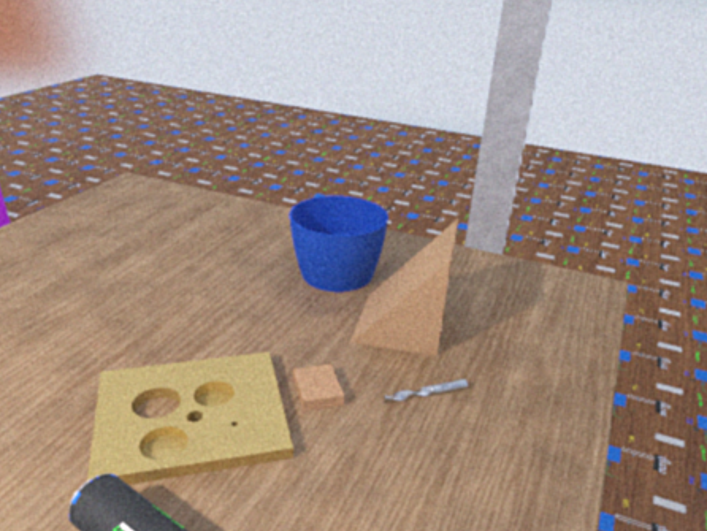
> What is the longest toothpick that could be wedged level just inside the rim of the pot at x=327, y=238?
0.143 m.
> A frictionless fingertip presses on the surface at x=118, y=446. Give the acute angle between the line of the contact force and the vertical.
0°.
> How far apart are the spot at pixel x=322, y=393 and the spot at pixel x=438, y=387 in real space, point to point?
0.139 m.
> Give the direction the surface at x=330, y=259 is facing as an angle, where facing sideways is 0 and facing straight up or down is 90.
9°.
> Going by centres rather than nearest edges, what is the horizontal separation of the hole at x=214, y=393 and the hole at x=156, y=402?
0.063 m.
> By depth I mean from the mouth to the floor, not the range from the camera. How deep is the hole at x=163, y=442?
0.012 m.
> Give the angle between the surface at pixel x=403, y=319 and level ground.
90°.
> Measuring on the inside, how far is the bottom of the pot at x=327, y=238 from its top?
0.097 m.
